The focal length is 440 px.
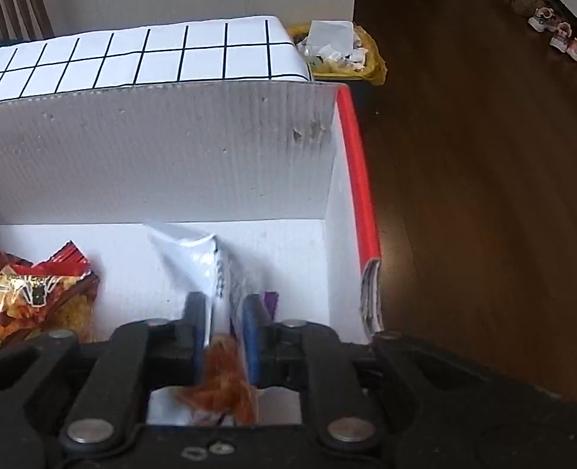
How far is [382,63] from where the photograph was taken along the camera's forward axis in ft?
3.554

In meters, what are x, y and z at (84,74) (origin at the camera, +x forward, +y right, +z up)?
(0.344, -0.178, 0.142)

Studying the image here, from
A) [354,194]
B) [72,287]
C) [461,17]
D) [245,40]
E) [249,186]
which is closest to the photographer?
[354,194]

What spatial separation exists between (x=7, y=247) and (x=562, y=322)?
4.002 ft

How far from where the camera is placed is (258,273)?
252mm

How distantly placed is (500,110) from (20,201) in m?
1.545

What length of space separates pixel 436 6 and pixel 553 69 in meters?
0.606

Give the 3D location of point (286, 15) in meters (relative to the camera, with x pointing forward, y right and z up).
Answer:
(1.081, 0.009, 0.582)

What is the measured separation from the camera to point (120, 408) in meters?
0.061

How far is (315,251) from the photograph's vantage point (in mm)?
258

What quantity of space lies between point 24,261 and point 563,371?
1.172 metres

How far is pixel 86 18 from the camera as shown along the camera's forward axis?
97.9 centimetres

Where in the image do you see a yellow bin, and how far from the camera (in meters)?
(340, 50), 1.036 meters

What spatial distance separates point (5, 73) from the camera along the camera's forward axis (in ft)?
1.148

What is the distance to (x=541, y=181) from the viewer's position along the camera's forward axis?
1248mm

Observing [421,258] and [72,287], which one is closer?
[72,287]

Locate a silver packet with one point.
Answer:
(196, 259)

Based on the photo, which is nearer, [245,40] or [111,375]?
[111,375]

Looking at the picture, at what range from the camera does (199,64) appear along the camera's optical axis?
1.141 ft
